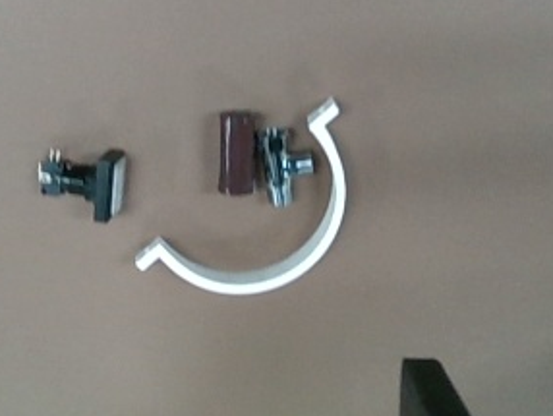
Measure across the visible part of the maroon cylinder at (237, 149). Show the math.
Real size: about 6.3 cm
Edge pixels: (237, 111), (237, 194)
Size in the image = 194 - 111 = 83 px
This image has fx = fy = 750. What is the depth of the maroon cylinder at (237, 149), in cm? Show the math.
Depth = focal length * real size / size in the image = 750 * 6.3 / 83 = 56.9 cm
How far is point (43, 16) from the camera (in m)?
0.559
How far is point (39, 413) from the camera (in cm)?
63.7
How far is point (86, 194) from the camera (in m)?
0.571
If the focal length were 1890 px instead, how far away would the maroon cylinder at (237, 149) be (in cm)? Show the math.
Depth = focal length * real size / size in the image = 1890 * 6.3 / 83 = 143.5 cm
